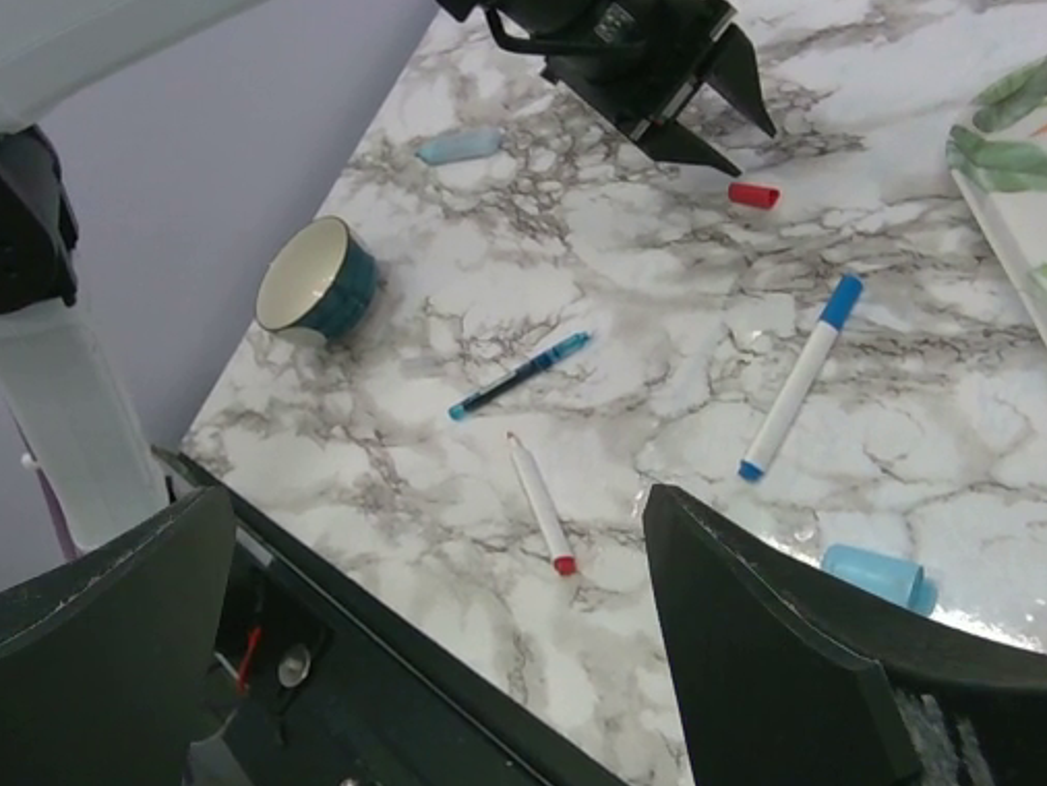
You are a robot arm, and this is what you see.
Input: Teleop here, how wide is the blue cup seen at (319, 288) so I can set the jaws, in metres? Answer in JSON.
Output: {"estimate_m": 0.103}
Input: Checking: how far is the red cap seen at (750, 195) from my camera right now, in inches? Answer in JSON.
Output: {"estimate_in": 19.8}
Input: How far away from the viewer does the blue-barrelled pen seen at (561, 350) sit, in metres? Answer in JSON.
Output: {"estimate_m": 0.545}
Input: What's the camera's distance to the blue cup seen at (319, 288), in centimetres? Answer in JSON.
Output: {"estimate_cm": 68.3}
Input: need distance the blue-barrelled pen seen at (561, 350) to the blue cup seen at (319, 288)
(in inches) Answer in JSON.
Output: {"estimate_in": 9.5}
